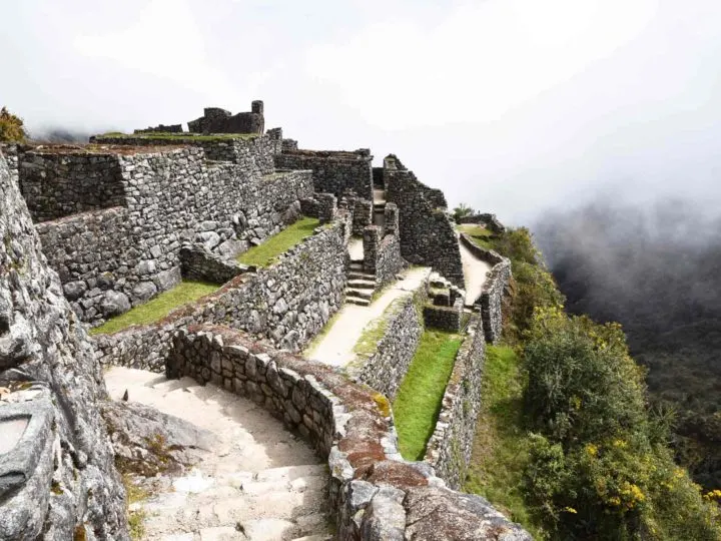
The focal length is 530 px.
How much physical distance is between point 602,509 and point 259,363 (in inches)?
489

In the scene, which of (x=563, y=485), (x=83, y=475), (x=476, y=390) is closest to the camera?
(x=83, y=475)

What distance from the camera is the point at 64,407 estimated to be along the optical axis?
395cm

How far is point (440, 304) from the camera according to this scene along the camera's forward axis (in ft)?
72.2

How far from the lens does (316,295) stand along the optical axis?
15859 millimetres

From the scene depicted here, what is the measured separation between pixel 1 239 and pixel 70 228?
24.1ft

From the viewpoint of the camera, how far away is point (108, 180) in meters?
11.6

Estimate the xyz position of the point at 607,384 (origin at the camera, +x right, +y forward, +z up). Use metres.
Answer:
(8.17, 17.42, -3.76)

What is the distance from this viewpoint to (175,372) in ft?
29.0

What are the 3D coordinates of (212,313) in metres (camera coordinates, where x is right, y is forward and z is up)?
(-3.05, 10.86, -0.88)

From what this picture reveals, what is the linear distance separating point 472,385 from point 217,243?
918cm

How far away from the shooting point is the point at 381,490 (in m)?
4.01

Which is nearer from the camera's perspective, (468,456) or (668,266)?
(468,456)

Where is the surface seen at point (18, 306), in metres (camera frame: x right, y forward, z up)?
(-2.37, 3.64, -0.25)

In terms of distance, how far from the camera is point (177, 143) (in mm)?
17562

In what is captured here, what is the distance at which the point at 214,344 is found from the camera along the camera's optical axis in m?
7.98

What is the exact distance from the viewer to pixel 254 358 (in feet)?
24.0

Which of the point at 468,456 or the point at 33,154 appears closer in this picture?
the point at 33,154

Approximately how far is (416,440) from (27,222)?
1023 centimetres

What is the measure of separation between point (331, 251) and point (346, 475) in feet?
43.4

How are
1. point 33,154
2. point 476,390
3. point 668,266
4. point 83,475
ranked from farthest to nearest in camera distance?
point 668,266 → point 476,390 → point 33,154 → point 83,475

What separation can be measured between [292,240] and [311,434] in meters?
11.9

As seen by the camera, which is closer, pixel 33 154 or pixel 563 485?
pixel 33 154
